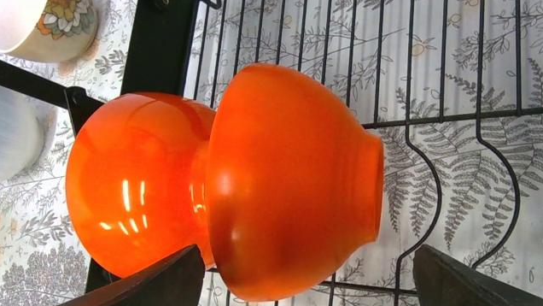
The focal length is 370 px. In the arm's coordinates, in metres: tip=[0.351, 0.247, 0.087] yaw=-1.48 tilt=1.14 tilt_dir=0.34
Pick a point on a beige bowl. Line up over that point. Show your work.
Beige bowl: at (43, 27)
Where the gripper would land: (307, 253)
Offset right in the image ≈ -0.285 m
Offset up in the image ≈ 0.219 m
Image right, in the arm's axes = (cos(yaw), sin(yaw)) = (cos(-1.48), sin(-1.48)) = (0.091, -0.996)
Image up, in the arm's axes = (-sin(yaw), cos(yaw)) = (0.996, 0.091)
Move = offset right × image right + offset up × image up = -0.285 × (0.091, -0.996) + 0.219 × (0.996, 0.091) = (0.192, 0.304) m
New position = tip + move = (0.351, 0.247) + (0.192, 0.304) = (0.543, 0.551) m
Distance to move = √(0.192² + 0.304²) = 0.360 m
Lined up already (within 0.02 m)? 0.360 ≥ 0.02, so no
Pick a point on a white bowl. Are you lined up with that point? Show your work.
White bowl: at (10, 144)
Where the gripper would land: (307, 253)
Offset right in the image ≈ -0.354 m
Offset up in the image ≈ 0.125 m
Image right, in the arm's axes = (cos(yaw), sin(yaw)) = (cos(-1.48), sin(-1.48)) = (0.091, -0.996)
Image up, in the arm's axes = (-sin(yaw), cos(yaw)) = (0.996, 0.091)
Move = offset right × image right + offset up × image up = -0.354 × (0.091, -0.996) + 0.125 × (0.996, 0.091) = (0.092, 0.364) m
New position = tip + move = (0.351, 0.247) + (0.092, 0.364) = (0.443, 0.611) m
Distance to move = √(0.092² + 0.364²) = 0.375 m
Lined up (within 0.02 m)? 0.375 ≥ 0.02, so no
